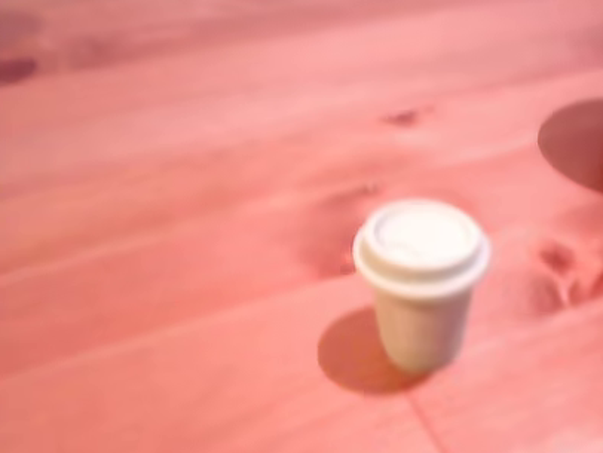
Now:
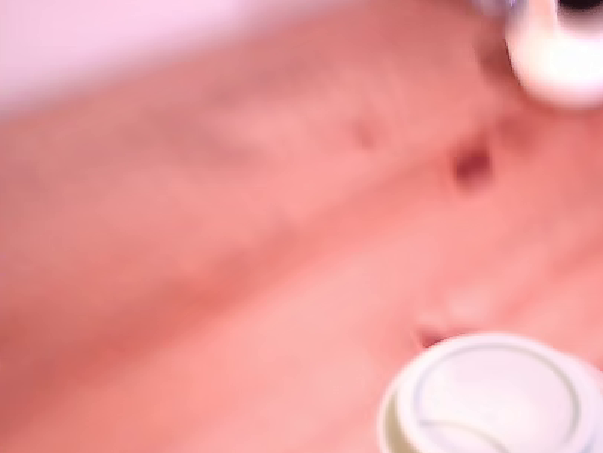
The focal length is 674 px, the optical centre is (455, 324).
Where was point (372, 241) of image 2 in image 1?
out of view
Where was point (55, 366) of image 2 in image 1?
[306, 17]
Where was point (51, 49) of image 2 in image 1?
out of view
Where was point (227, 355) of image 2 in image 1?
[445, 30]
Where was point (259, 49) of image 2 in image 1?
out of view
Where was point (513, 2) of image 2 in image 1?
out of view
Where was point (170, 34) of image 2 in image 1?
out of view
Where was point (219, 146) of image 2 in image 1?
out of view
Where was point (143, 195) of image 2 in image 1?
out of view
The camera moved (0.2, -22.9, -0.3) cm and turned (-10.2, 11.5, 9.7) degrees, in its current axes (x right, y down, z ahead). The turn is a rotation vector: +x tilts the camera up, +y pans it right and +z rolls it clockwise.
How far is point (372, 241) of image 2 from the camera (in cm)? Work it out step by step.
Same point in image 1: out of view, so can't triangulate
Estimated depth: about 38.0 cm
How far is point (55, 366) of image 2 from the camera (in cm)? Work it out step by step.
Same point in image 1: (306, 17)
Lens distortion: small
Corrected for the turn = (306, 17) rotated by (10.2, -11.5, -9.7) degrees = (57, -127)
Shift in y = -127 - 366 = -493 px
Pixels from centre = -127 - 324 = -451 px
Depth = (focal length * move down - pixels from centre * move ahead) / shift = (674 * (-22.9) - (-451) * (-0.3)) / (-493) = (-15434.6 - 135.3) / (-493) = -15569.9 / (-493) = 31.6 cm
